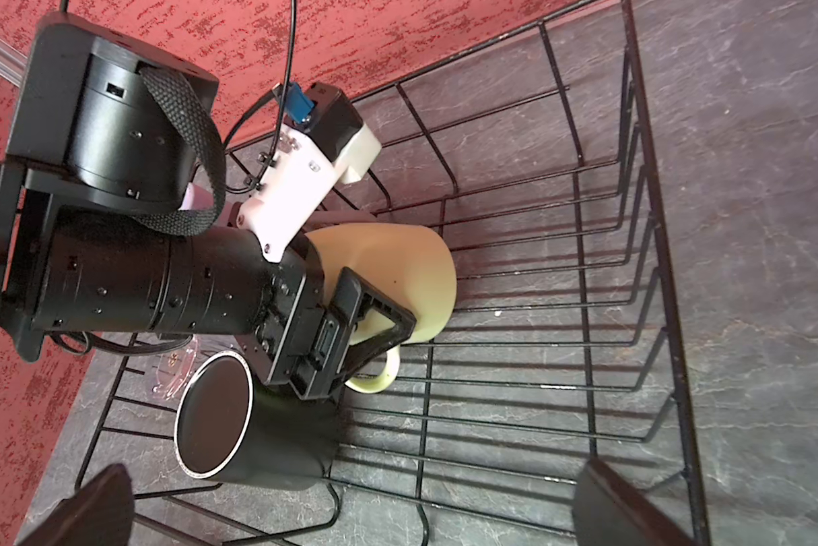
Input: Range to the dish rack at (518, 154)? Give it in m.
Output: Approximately 0.412 m
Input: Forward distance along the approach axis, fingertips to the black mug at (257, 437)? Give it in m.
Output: Approximately 0.146 m
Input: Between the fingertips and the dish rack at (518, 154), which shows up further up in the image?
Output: The dish rack at (518, 154)
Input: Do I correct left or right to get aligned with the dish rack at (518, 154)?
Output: Right
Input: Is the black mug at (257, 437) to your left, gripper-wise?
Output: Yes
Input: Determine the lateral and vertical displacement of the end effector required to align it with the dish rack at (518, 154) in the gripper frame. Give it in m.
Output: 0.153 m right, 0.035 m down
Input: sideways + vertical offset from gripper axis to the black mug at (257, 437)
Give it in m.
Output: 0.060 m left, 0.154 m down
